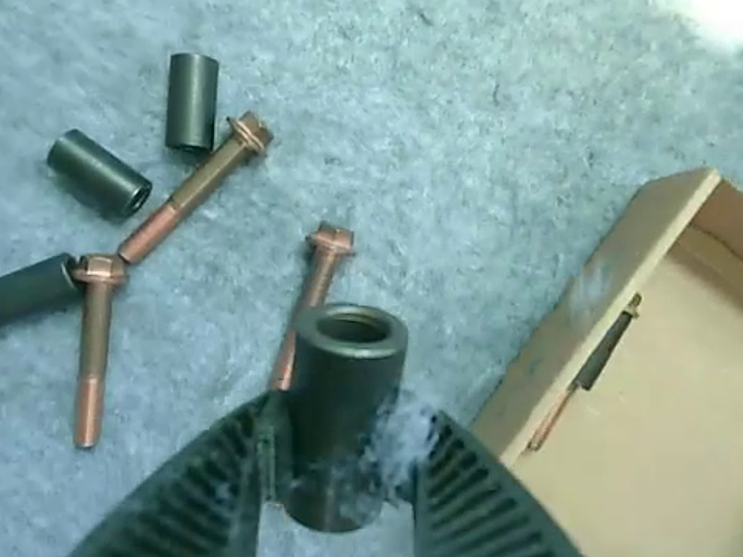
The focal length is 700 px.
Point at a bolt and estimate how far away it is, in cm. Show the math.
Location: (101, 272)
Endpoints: (100, 255), (100, 430)
Span in pixels = 430 - 255 = 175 px
True span ≈ 6.9 cm
Depth = focal length × true span / span in pixels = 700 × 6.9 / 175 = 27.6 cm
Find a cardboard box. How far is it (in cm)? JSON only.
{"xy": [715, 419], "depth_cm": 29.2}
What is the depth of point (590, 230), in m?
0.287
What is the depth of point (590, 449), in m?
0.289
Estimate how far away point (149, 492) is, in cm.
9.6
